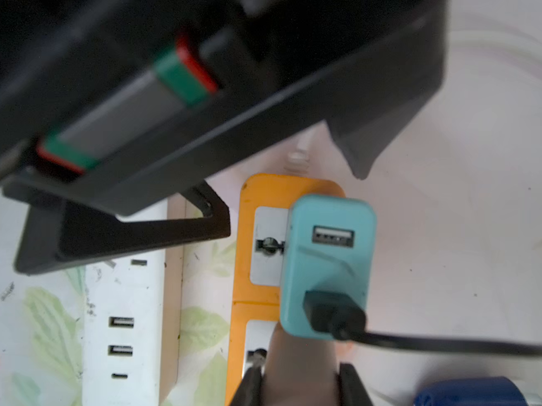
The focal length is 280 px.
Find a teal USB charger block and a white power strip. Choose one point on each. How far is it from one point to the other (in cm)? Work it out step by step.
Teal USB charger block: at (329, 247), depth ≈ 9.0 cm
White power strip: at (122, 328), depth ≈ 15.1 cm
Difference in the image plane ≈ 11.5 cm
Depth difference = 15.1 - 9.0 = 6.1 cm
Straight-line distance = sqrt(difference in the image plane^2 + depth difference^2) = sqrt(11.5^2 + 6.1^2) = 13.0 cm
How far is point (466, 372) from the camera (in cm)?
18.2
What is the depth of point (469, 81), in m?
0.171
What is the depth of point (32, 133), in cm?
3.8
